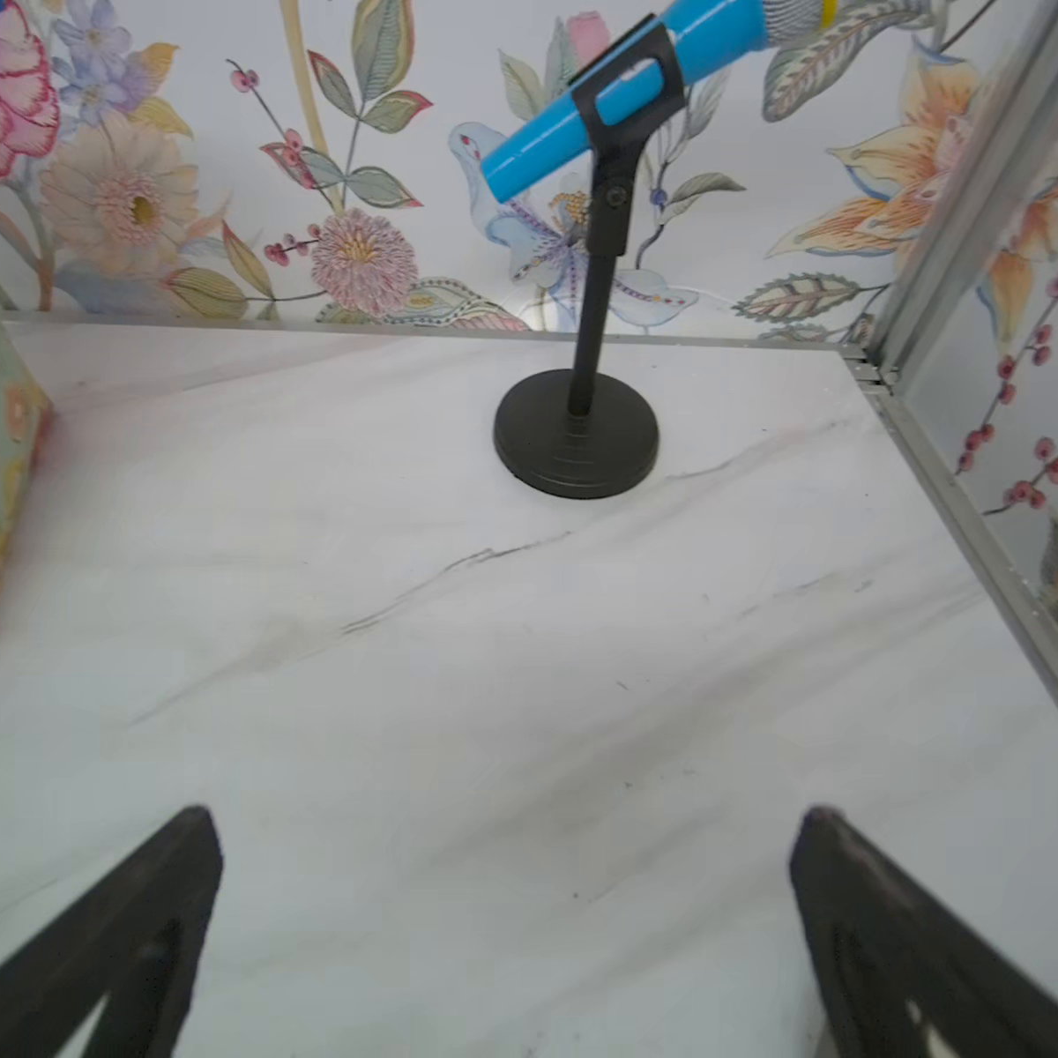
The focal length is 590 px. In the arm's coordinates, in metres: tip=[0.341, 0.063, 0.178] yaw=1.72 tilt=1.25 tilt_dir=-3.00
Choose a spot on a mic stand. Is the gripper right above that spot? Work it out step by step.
Mic stand: pixel (572, 424)
Going straight down, the gripper lands at: (484, 999)
Gap right in the image ≈ 0.054 m
Gap up in the image ≈ 0.281 m
Image right, in the arm's axes = (cos(yaw), sin(yaw)) = (cos(1.72), sin(1.72)) = (-0.149, 0.989)
Image up, in the arm's axes = (-sin(yaw), cos(yaw)) = (-0.989, -0.149)
Move = gap right × image right + gap up × image up = 0.054 × (-0.149, 0.989) + 0.281 × (-0.989, -0.149) = (-0.286, 0.012) m
New position = tip + move = (0.341, 0.063) + (-0.286, 0.012) = (0.055, 0.075) m
Length of the move = √((-0.286)² + 0.012²) = 0.286 m
Lined up (within 0.02 m)? 0.286 ≥ 0.02, so no
